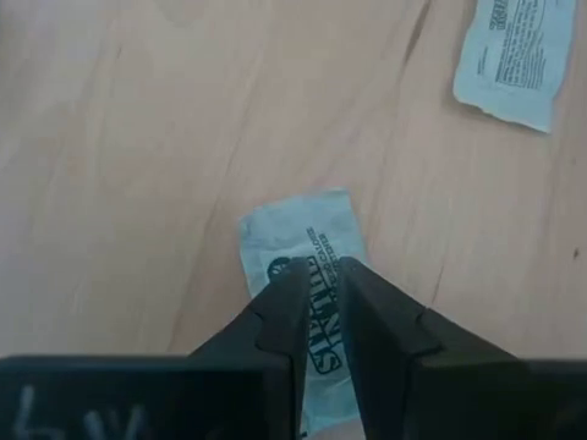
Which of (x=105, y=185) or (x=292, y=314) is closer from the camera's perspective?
(x=292, y=314)

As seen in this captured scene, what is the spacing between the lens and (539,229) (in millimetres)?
118

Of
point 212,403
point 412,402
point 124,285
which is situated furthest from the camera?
point 124,285

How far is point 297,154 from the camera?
0.376 ft

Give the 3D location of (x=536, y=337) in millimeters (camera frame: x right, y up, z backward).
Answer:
(68, -33, -113)

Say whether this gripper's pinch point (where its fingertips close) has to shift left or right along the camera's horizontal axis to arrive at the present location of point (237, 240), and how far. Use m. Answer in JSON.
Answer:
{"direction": "left", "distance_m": 0.022}

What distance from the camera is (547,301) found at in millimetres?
115

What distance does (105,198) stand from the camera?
10.8 cm

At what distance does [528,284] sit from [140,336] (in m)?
0.11

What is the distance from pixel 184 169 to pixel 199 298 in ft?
0.12

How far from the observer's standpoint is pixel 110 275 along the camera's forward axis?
0.347 feet

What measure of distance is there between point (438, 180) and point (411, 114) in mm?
21

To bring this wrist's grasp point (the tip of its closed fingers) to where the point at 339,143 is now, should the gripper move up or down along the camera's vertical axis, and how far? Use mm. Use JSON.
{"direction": "up", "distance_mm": 40}

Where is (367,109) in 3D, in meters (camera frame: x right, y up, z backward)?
(0.022, 0.033, -0.118)

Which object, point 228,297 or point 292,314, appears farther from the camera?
point 228,297

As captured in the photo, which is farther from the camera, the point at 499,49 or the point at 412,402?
the point at 499,49

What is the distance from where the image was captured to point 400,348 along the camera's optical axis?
6.5cm

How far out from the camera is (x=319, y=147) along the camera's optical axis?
0.379 ft

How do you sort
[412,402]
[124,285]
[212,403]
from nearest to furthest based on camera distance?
[212,403] < [412,402] < [124,285]

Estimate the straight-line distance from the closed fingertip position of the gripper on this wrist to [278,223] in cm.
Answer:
2.0

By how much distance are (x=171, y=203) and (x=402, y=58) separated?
0.268 feet

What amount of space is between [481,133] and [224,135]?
0.251ft

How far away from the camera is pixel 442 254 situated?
0.11m

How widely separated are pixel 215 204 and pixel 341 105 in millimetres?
47

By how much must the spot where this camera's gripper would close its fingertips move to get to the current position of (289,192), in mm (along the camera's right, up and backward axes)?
(-8, 26, -3)

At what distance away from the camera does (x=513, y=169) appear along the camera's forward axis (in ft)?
0.39

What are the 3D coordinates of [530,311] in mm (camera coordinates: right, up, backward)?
(67, -26, -114)
